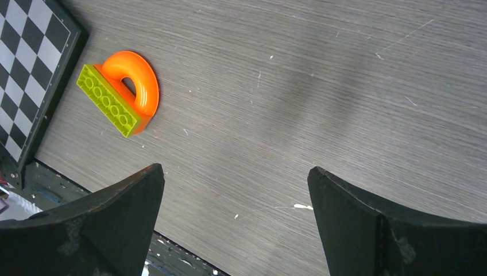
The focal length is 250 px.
Moving forward 0.6 metres along where it's aimed, does the hand stay short of the checkerboard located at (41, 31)?
Answer:
No.
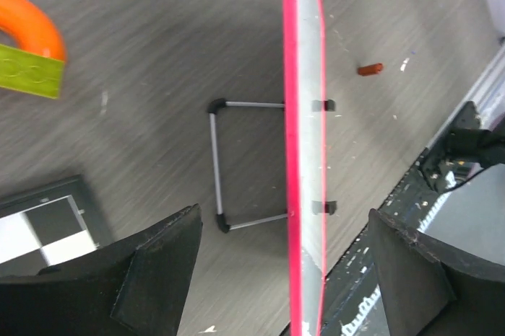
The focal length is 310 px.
Moving forward 0.1 metres along where it's aimed, does the hand stay short of the checkerboard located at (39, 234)?
Answer:
No.
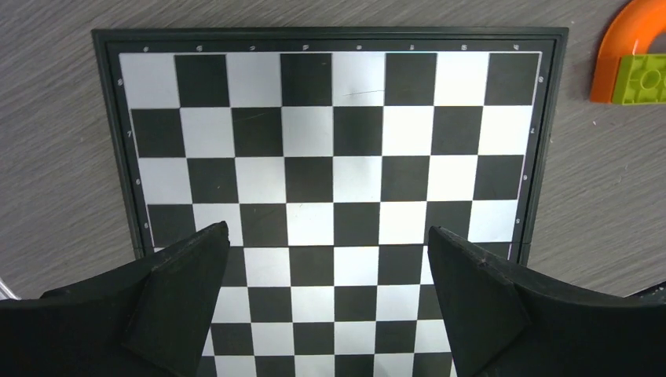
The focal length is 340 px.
Moving forward 0.2 metres along where it's aimed, does the hand stay short of the checkerboard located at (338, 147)?
Answer:
No.
